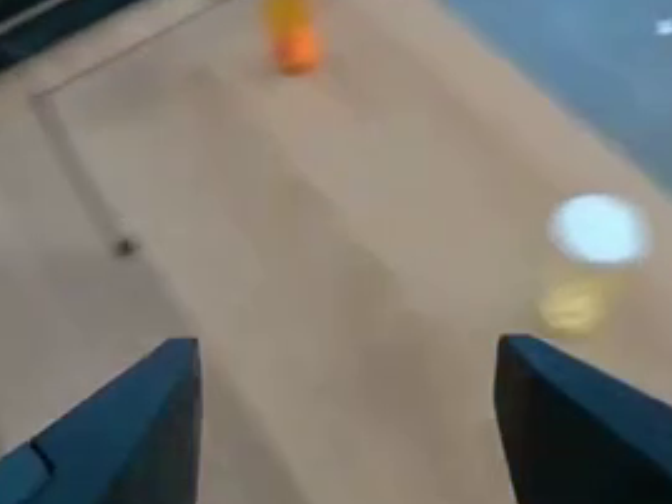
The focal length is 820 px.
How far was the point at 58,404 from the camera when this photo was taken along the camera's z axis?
47.9cm

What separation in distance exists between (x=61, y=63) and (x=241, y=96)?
0.302m

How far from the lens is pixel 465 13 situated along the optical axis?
1.844 meters

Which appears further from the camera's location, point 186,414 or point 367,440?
point 367,440

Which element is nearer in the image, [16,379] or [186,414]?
[186,414]

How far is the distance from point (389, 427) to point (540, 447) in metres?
0.217

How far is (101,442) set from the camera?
0.241ft

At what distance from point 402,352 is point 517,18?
1.647 m

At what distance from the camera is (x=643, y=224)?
344mm

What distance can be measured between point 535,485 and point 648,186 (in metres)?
0.285

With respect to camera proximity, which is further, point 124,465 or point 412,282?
point 412,282

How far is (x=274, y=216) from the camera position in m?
0.359

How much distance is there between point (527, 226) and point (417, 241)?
0.153ft

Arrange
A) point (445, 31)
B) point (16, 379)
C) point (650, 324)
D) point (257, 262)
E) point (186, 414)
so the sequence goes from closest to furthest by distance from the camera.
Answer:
point (186, 414), point (650, 324), point (257, 262), point (445, 31), point (16, 379)

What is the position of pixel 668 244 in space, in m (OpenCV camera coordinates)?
(0.134, -0.003, 0.338)

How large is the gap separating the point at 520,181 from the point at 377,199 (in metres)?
0.062

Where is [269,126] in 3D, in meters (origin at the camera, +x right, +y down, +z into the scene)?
(-0.032, -0.060, 0.386)

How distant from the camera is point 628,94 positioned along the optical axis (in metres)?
1.682

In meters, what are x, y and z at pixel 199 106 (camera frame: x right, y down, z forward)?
(-0.068, -0.072, 0.396)

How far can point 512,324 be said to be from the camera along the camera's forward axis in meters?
0.324

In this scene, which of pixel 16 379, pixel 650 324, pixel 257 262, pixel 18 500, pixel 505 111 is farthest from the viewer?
pixel 16 379

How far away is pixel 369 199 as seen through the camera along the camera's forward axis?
0.360m

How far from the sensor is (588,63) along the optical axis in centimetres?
173.2
